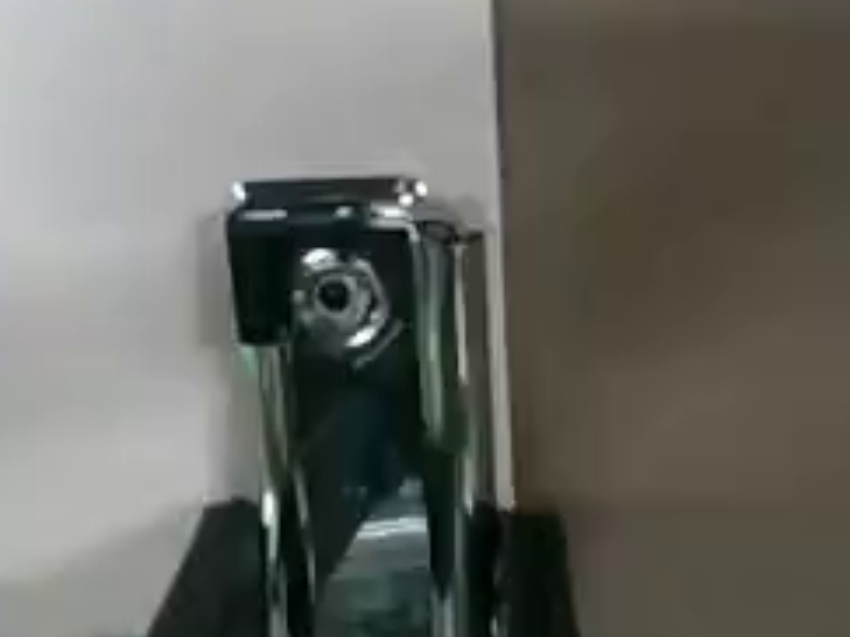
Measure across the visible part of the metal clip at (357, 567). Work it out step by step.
Actual size ≈ 2.2 cm
Endpoints: (272, 575), (481, 556)
Size in the image = sqrt((481 - 272)^2 + (575 - 556)^2) = 210 px
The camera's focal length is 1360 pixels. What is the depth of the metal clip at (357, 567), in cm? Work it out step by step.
Distance = focal length * actual size / size in the image = 1360 * 2.2 / 210 = 14.2 cm
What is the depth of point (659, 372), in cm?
15.4
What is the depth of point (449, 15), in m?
0.15
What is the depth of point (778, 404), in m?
0.15
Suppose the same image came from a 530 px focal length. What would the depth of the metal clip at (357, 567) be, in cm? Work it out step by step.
Distance = focal length * actual size / size in the image = 530 * 2.2 / 210 = 5.6 cm
